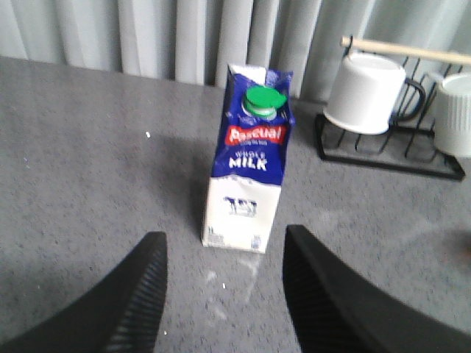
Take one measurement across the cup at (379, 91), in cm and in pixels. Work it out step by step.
True size ~ 10.7 cm
Edge pixels: (364, 133), (391, 59)
Size in pixels = sqrt((391 - 364)**2 + (133 - 59)**2) = 79 px
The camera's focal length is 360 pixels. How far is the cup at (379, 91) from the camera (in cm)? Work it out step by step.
Depth = focal length * true size / size in pixels = 360 * 10.7 / 79 = 48.8 cm
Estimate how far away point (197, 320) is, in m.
0.352
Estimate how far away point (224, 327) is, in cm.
34.9
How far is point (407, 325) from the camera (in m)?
0.066
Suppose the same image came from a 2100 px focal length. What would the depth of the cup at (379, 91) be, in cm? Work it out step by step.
Depth = focal length * true size / size in pixels = 2100 * 10.7 / 79 = 284.4 cm
